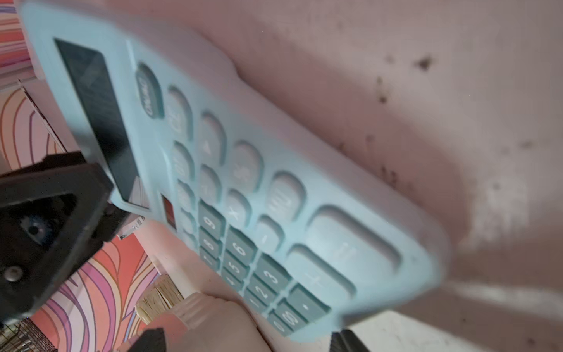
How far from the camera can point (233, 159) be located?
7.7 centimetres

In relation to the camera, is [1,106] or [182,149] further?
[1,106]

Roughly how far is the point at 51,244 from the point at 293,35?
0.16 meters

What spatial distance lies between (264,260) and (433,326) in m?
0.06

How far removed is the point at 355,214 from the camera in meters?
0.06

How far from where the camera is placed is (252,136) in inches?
2.74

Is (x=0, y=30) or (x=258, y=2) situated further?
(x=0, y=30)

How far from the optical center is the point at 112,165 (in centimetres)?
12.0

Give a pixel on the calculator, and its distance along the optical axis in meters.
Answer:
(255, 190), 0.078 meters

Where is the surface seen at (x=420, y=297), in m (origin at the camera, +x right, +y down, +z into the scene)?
(0.042, 0.035, 0.083)

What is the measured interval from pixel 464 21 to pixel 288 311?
9.5 cm

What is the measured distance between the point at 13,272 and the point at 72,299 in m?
0.64

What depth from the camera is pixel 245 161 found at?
7.4 centimetres

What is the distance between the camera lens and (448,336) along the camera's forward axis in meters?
0.08

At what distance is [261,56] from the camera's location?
0.266 feet

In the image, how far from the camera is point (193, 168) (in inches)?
3.54

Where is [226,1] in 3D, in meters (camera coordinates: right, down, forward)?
(-0.017, -0.048, 0.080)

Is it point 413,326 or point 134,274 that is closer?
point 413,326
